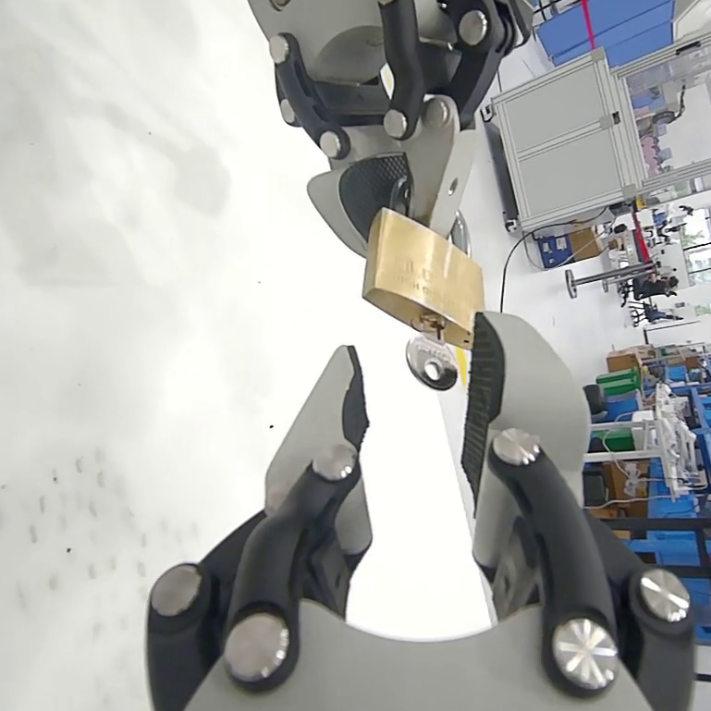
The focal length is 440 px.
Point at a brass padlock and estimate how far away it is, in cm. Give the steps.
Pixel: (422, 280)
Opposite edges: (405, 322), (442, 238)
Apparent size = √((442 − 405)² + (322 − 238)²) = 92 px
Physical size ≈ 3.1 cm
Depth = focal length × physical size ÷ apparent size = 440 × 3.1 ÷ 92 = 14.8 cm
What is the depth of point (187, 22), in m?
0.32
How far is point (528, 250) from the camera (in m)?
3.74
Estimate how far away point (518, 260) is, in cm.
348.9
